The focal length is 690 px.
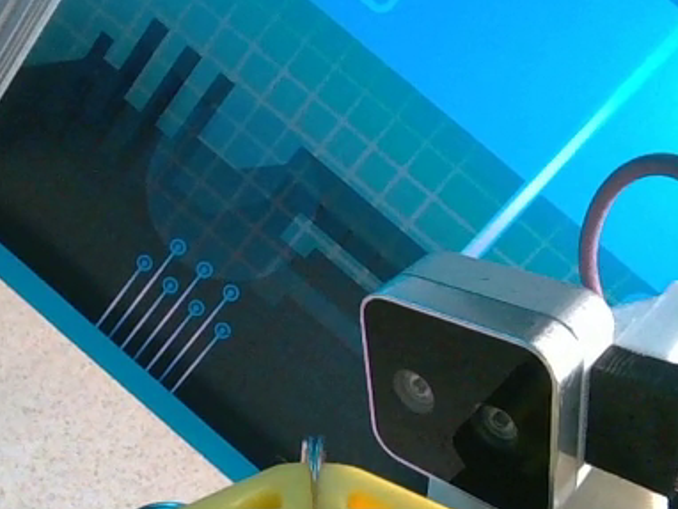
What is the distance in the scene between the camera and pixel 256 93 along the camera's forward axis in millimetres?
671

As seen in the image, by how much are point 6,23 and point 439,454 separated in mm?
689

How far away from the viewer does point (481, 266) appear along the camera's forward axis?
139 millimetres

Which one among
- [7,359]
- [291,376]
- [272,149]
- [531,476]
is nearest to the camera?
[531,476]

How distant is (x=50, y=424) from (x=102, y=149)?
0.287 metres

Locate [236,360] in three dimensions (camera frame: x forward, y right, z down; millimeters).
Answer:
(733, -109, 113)

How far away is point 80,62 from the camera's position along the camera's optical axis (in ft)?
2.280

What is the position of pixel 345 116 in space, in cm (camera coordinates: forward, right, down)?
(66.1, 0.5, -13.2)

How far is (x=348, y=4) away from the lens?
2.095ft

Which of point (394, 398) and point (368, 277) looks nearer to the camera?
point (394, 398)

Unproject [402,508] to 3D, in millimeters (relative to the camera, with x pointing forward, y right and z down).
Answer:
(78, 7, 28)

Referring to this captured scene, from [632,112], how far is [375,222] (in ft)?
0.817

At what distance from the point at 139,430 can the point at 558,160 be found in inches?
18.33

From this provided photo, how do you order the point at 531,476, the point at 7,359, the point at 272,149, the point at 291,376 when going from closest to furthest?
the point at 531,476
the point at 7,359
the point at 272,149
the point at 291,376

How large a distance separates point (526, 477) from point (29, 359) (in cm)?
59.2

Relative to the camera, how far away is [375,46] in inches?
25.28

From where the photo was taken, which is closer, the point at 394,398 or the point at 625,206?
the point at 394,398

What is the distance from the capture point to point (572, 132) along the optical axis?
62.7 cm

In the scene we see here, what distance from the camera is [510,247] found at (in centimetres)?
65.9

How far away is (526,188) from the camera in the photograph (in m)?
0.645

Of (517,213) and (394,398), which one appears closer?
(394,398)

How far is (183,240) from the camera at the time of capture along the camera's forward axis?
716mm

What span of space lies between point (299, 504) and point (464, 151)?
1.953 ft
